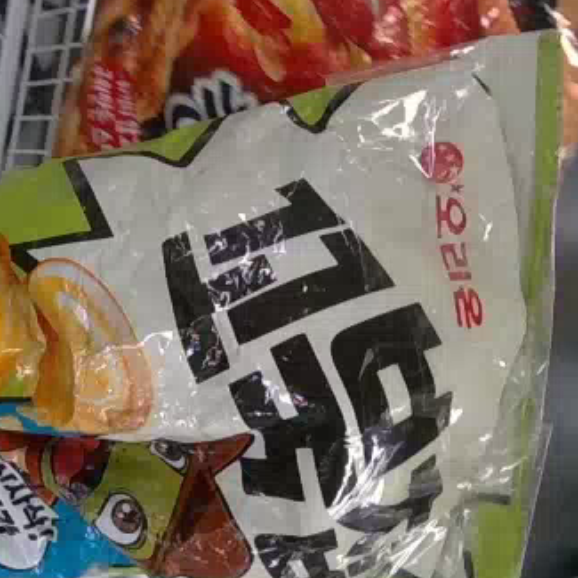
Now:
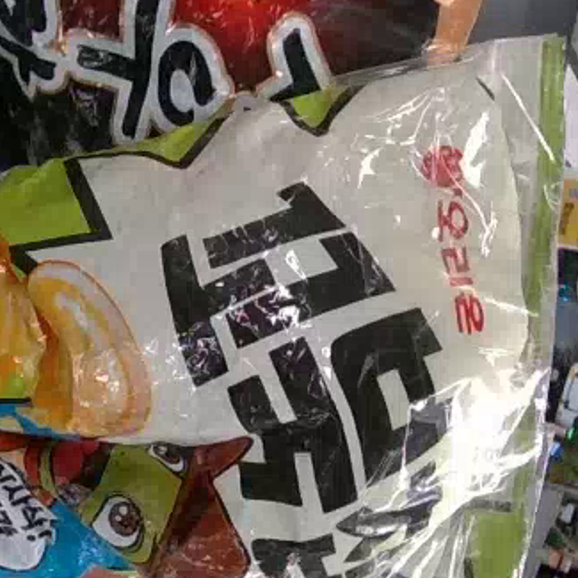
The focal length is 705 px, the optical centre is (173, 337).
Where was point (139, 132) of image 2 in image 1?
hidden
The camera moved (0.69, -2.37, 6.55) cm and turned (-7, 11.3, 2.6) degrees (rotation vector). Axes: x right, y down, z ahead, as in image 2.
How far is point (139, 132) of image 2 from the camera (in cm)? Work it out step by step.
In image 1: hidden, so can't triangulate
Estimated depth ≈ 19.9 cm
